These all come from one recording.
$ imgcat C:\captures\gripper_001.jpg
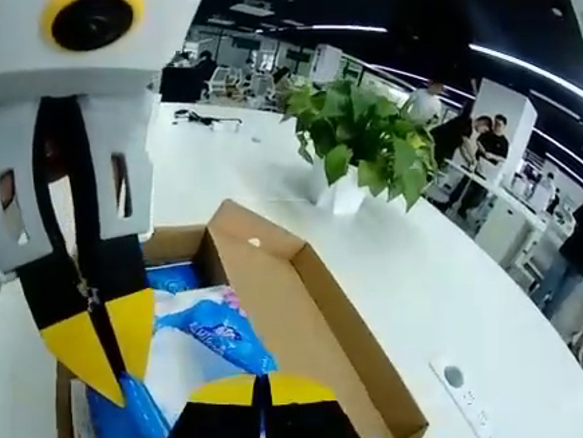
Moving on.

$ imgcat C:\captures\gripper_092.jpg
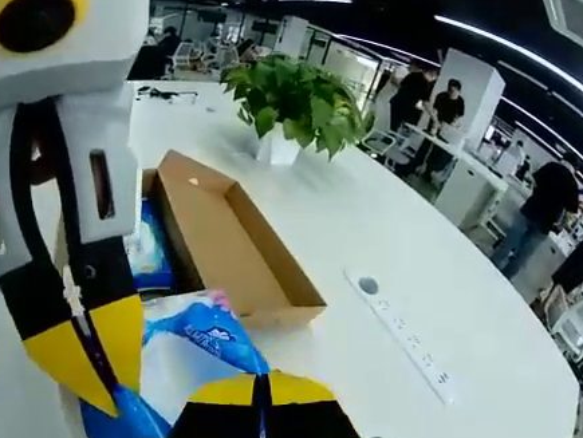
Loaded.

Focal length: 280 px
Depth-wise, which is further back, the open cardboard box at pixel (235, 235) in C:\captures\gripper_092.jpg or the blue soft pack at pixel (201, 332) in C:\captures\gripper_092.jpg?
The open cardboard box
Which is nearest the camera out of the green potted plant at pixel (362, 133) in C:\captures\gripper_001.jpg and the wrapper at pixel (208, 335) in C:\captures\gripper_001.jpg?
The wrapper
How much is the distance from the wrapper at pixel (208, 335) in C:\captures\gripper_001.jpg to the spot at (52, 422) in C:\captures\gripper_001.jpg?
21.6 centimeters
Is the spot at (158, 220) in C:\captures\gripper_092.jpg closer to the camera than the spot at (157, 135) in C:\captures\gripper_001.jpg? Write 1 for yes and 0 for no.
1
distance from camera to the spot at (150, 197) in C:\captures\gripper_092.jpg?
42.8 centimeters
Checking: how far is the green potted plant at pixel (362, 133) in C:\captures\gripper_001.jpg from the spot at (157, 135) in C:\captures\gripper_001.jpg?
67.1 centimeters
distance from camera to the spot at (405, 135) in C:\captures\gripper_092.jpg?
328.2 centimeters
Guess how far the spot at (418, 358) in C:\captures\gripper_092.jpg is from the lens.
37.3 centimeters
